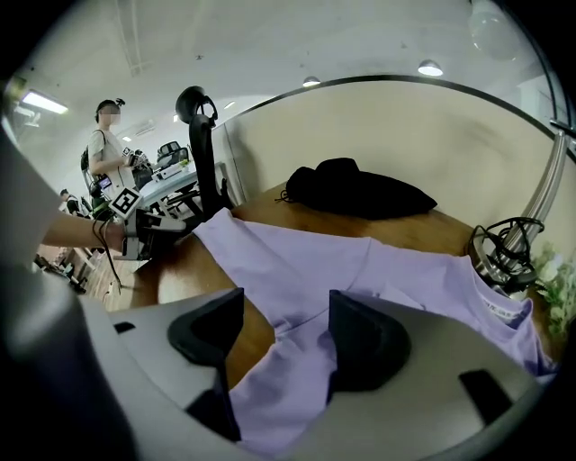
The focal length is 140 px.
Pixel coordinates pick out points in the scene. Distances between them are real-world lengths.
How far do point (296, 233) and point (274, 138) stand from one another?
1.437 feet

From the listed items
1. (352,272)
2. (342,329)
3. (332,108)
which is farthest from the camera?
(332,108)

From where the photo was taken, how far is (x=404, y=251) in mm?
146

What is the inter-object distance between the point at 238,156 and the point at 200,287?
2.596 feet

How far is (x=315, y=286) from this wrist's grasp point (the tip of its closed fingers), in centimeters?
5.3

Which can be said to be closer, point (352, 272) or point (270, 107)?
point (352, 272)

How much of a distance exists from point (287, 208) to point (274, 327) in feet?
0.73

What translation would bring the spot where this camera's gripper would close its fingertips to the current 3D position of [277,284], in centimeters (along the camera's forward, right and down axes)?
(4.4, -0.5, 1.6)

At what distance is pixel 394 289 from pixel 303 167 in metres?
0.33

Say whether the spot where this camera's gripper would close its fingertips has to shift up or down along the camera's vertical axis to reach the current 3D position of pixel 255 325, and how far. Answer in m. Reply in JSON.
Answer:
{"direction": "down", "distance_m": 0.052}

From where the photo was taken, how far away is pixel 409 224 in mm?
200

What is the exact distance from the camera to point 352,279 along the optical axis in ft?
0.45

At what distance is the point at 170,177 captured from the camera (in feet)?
3.01

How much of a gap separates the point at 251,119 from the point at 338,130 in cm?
41.9

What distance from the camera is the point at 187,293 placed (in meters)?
0.16

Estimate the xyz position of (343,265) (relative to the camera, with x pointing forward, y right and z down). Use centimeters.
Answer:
(15.4, 6.7, 4.9)

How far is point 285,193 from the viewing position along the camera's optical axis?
0.34 metres

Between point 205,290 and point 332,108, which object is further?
point 332,108

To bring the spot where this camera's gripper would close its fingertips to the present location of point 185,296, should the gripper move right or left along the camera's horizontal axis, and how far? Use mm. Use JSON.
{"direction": "left", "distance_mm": 138}

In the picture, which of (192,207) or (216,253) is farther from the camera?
(192,207)

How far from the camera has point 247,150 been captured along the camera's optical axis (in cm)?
65.0

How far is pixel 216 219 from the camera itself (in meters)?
0.28

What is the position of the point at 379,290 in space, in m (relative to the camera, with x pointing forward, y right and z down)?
(0.120, 0.097, 0.070)

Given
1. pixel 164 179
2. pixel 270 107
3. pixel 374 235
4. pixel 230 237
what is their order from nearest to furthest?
pixel 374 235 → pixel 230 237 → pixel 270 107 → pixel 164 179

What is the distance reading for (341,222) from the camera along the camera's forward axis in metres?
0.23

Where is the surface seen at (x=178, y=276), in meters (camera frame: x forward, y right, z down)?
(0.181, -0.180, 0.086)

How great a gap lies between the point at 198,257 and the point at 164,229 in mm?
118
